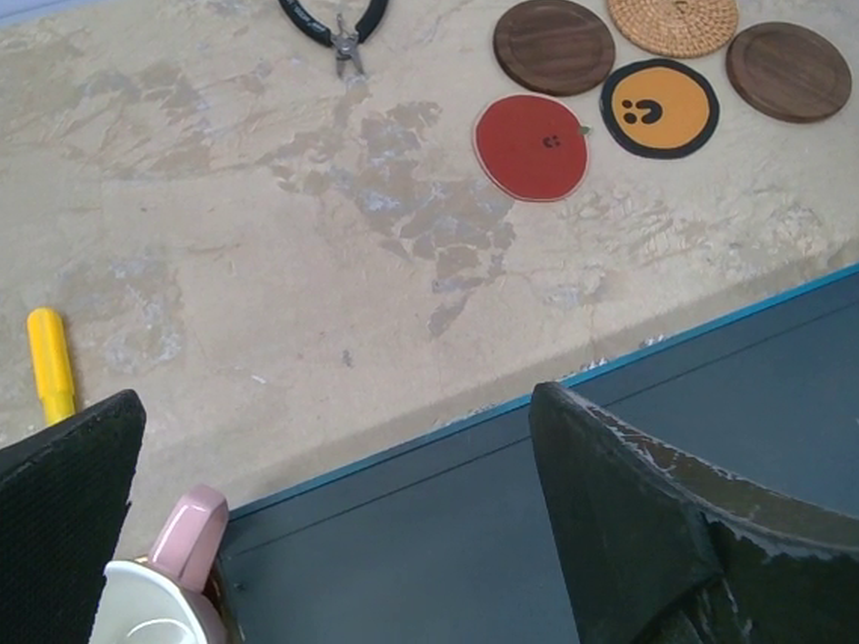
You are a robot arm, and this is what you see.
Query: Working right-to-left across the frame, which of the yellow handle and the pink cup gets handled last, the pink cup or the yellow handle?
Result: the yellow handle
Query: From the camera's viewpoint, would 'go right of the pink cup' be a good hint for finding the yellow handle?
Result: no
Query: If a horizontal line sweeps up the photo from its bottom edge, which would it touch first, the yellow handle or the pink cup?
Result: the pink cup
